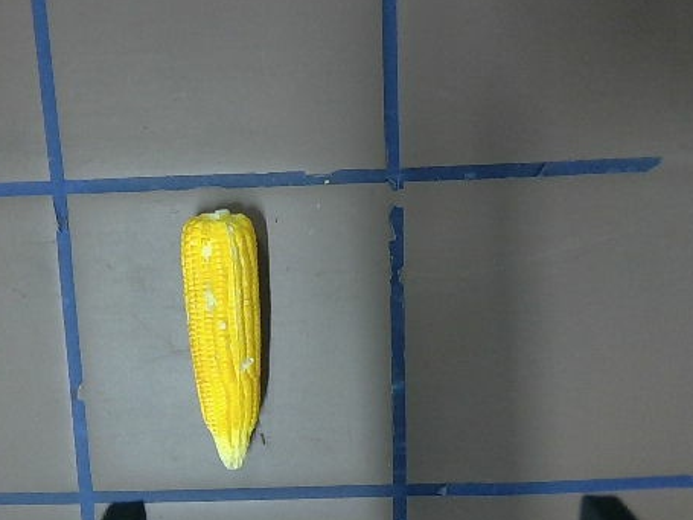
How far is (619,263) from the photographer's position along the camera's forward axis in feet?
1.694

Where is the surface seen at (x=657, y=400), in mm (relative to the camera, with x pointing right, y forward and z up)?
(228, 535, -103)

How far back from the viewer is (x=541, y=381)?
0.529m

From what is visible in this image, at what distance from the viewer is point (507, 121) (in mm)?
496

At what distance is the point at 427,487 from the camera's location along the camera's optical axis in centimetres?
54.0

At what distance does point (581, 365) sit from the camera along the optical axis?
1.733 feet

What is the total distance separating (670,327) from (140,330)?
38.5 centimetres

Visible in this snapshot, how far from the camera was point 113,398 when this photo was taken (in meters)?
0.519

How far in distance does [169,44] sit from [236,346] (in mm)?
211

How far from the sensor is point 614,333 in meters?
0.525

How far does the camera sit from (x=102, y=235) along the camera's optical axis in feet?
1.633

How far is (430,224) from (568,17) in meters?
0.166

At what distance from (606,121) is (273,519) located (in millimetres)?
379

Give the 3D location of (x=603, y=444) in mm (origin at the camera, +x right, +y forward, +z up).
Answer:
(191, 539, -138)

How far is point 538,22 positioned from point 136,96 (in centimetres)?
27.9

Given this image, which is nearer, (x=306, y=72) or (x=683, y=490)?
(x=306, y=72)

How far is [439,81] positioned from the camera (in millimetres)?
490

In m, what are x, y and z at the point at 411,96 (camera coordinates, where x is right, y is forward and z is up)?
(0.045, 0.491, 0.112)

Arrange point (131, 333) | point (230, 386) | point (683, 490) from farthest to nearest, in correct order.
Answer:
point (683, 490) > point (131, 333) > point (230, 386)

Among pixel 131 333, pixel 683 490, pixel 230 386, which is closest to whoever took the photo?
pixel 230 386

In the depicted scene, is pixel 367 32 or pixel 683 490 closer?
pixel 367 32

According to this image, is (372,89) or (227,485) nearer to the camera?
(372,89)

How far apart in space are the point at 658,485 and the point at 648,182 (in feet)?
0.751
